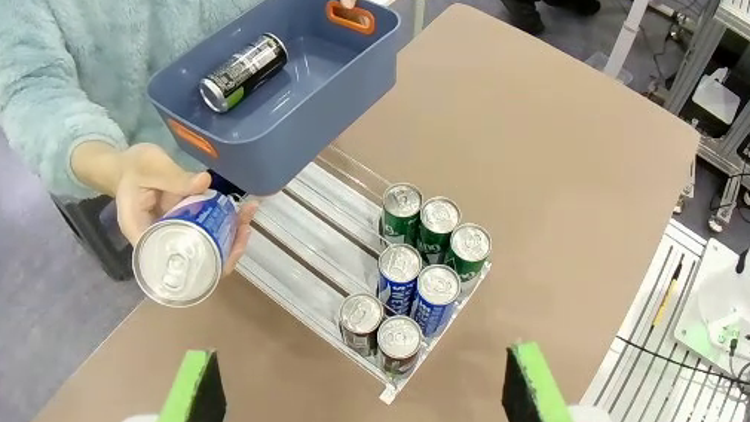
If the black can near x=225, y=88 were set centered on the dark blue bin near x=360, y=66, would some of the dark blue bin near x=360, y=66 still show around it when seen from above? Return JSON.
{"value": "yes"}
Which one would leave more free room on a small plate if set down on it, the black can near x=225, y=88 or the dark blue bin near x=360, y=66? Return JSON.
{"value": "the black can"}
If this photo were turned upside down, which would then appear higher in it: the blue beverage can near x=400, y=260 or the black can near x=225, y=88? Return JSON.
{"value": "the blue beverage can"}
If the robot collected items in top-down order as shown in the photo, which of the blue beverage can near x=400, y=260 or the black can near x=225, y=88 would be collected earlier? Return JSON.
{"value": "the black can"}
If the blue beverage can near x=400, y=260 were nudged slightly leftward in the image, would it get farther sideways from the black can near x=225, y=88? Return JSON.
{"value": "no"}
